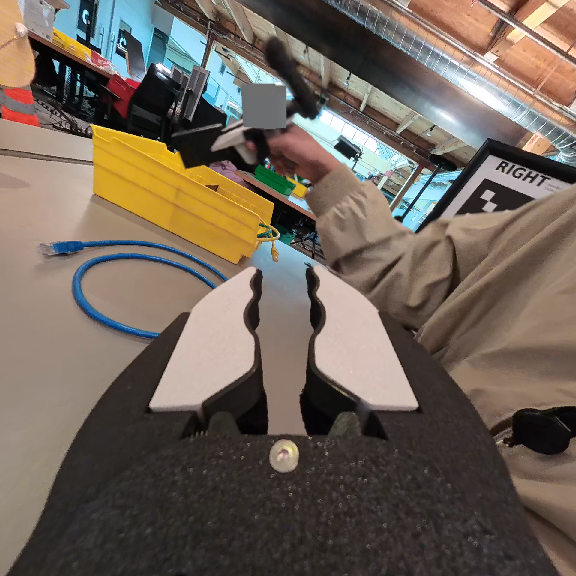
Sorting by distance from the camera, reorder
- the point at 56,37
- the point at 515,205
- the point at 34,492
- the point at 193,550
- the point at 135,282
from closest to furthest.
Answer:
the point at 193,550 → the point at 34,492 → the point at 135,282 → the point at 515,205 → the point at 56,37

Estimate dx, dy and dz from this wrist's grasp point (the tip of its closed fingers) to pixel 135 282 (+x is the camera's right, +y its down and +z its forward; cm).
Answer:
(-17.3, 0.4, 13.4)

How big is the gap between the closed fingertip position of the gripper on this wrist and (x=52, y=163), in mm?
547

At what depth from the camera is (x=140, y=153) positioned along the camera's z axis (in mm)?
366

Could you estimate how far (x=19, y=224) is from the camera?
26.4cm

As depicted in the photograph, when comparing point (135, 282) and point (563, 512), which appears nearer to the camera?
point (563, 512)

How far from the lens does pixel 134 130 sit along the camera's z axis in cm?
242.8

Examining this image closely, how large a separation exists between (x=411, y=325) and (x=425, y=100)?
443.2 centimetres

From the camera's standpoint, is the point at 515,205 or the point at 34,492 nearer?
the point at 34,492

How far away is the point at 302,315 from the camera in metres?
0.41

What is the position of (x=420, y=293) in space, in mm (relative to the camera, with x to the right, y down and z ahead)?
(206, 9, 378)

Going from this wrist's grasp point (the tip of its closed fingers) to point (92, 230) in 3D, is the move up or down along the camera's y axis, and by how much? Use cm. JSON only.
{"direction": "up", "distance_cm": 6.5}

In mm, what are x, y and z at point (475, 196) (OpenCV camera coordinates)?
(427, -209, 551)

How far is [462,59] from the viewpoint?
2798mm

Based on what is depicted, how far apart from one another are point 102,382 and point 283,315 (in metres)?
0.24

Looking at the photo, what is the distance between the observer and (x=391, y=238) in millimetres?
403

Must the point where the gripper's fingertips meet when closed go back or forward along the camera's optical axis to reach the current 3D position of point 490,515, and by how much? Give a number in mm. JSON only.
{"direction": "back", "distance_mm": 99}

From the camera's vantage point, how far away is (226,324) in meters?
0.09

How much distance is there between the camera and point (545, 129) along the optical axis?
9.681 feet

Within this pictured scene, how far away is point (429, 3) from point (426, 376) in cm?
480.1

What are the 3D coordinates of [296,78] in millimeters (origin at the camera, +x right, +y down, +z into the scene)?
(14, -325, 375)

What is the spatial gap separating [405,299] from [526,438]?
218 millimetres

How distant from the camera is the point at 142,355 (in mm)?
75

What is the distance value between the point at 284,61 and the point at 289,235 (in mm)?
2423

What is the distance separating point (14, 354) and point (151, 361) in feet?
0.55

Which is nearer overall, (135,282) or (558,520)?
(558,520)

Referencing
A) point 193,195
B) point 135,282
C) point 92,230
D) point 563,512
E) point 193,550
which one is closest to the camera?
point 193,550
